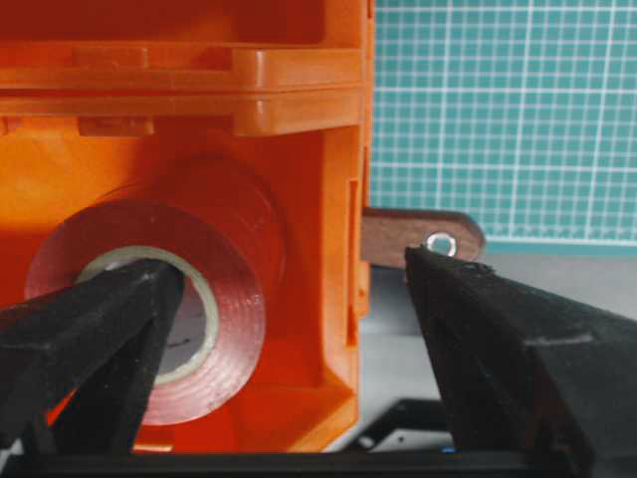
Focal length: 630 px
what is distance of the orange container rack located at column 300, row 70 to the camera 14.5 centimeters
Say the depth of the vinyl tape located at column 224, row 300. 15.4 centimeters
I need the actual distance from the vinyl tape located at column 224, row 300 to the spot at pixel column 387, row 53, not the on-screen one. 29.8 centimeters
